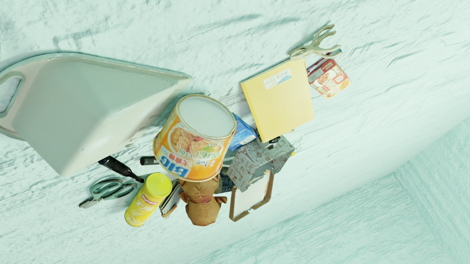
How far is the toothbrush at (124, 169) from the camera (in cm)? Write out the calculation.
Opposite edges: (100, 160), (144, 182)
Physical size across the line of sight ≈ 11.4 cm
Size in the image = √((144 - 100)² + (182 - 160)²) = 49 px
Focal length ≈ 340 px
Distance = focal length · physical size / size in the image = 340 · 11.4 / 49 = 79.1 cm
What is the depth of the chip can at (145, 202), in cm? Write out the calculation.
Opposite edges: (166, 176), (127, 222)
Physical size across the line of sight ≈ 17.2 cm
Size in the image = √((166 - 127)² + (222 - 176)²) = 60 px
Distance = focal length · physical size / size in the image = 340 · 17.2 / 60 = 97.5 cm
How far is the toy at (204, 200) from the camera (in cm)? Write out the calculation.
Opposite edges: (203, 181), (203, 226)
Physical size across the line of sight ≈ 13.1 cm
Size in the image = 226 - 181 = 45 px
Distance = focal length · physical size / size in the image = 340 · 13.1 / 45 = 99.0 cm
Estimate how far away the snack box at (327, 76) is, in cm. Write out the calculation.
Opposite edges: (313, 66), (335, 94)
Physical size across the line of sight ≈ 8.8 cm
Size in the image = √((335 - 313)² + (94 - 66)²) = 36 px
Distance = focal length · physical size / size in the image = 340 · 8.8 / 36 = 83.1 cm
